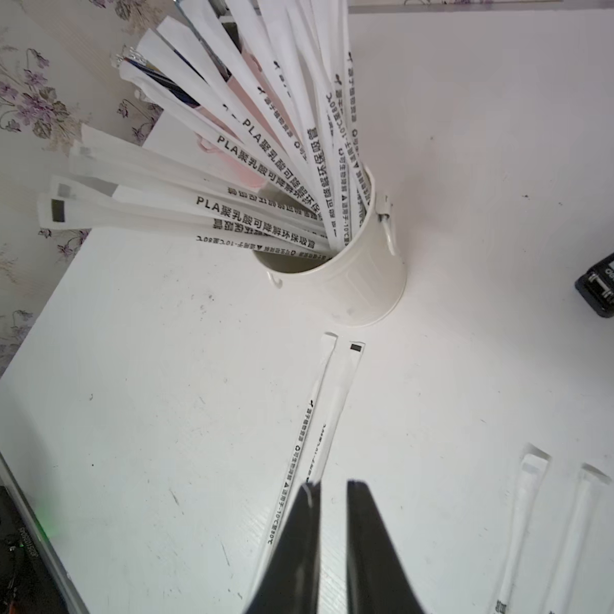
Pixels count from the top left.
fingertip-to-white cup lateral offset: 1.9cm to the right
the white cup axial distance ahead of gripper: 16.3cm
